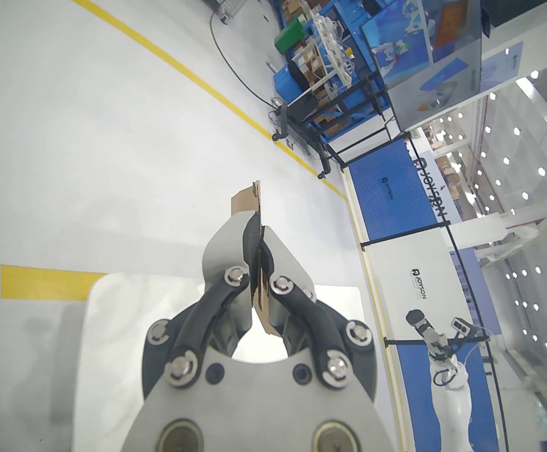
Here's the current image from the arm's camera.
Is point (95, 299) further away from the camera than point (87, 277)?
No
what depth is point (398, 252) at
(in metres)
2.88
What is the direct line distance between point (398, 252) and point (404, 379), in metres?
1.66
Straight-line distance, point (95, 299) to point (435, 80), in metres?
2.78
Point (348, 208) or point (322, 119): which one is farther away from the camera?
point (348, 208)
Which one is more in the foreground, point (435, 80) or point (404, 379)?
point (435, 80)
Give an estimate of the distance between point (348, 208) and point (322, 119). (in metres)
1.46
